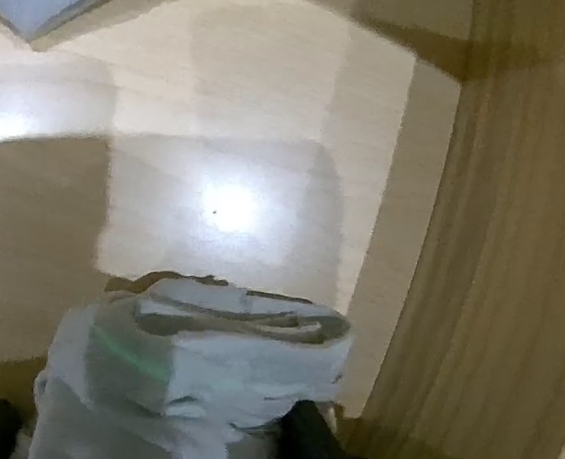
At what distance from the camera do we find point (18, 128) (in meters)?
0.10

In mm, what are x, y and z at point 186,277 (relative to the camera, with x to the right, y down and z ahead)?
(-22, 11, 117)

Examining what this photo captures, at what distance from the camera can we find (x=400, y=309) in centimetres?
14.6

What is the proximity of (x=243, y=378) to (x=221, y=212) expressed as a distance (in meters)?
0.04

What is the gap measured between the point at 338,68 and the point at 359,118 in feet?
0.05

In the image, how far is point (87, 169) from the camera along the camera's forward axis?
0.11 meters

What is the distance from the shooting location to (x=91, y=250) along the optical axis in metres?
0.11

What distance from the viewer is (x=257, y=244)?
0.408ft

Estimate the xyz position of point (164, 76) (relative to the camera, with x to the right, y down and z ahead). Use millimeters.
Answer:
(-26, -36, 112)

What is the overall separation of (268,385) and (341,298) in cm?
3.8

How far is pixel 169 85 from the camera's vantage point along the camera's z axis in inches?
4.43

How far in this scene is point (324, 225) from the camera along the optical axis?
0.430 ft

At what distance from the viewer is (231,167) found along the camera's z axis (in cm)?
12.0

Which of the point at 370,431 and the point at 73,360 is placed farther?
the point at 370,431

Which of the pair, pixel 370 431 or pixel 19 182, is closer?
pixel 19 182

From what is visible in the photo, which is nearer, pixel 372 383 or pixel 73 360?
pixel 73 360

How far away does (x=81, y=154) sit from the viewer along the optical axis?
0.349ft

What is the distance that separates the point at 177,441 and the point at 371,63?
4.18 inches

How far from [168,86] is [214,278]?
0.05 metres

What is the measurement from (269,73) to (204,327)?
0.06 meters

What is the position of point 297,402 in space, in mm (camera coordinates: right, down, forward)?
(5, 39, 112)
